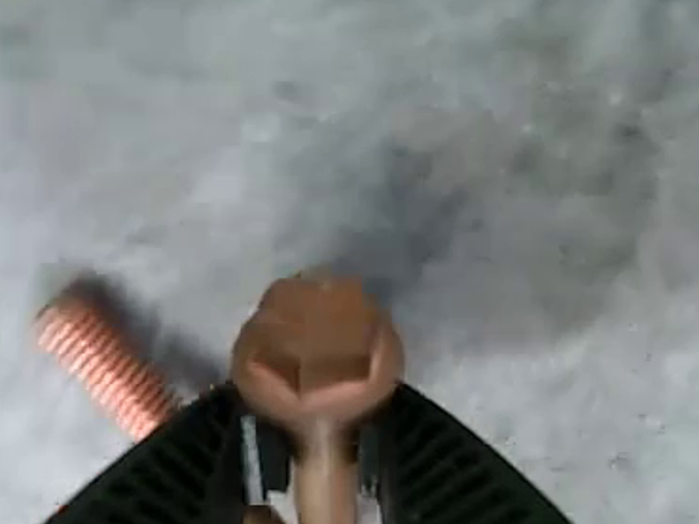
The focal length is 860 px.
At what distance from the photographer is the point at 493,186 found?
12.1cm

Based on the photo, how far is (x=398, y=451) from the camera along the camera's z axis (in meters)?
0.108

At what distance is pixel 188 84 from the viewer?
11.3 cm

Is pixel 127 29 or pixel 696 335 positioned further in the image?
pixel 696 335

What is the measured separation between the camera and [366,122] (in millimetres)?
116

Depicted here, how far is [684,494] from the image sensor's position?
15.0 centimetres

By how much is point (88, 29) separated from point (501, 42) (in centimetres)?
5.3

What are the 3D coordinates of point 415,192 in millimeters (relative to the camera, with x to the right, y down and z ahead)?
(9, -10, 122)

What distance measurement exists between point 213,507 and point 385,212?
4.7cm

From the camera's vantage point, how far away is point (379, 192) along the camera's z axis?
0.121 meters

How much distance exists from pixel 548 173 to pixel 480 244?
0.047 ft

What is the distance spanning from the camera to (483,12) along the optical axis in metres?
0.109

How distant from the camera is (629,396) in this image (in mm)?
140

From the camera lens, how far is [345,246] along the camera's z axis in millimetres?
125

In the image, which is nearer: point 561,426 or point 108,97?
point 108,97

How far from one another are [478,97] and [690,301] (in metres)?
0.047

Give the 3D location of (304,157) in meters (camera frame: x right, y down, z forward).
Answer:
(-0.006, -0.014, 0.118)

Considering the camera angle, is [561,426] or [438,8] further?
[561,426]

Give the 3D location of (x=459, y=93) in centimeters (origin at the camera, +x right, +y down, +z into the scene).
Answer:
(1.5, -2.3, 11.5)
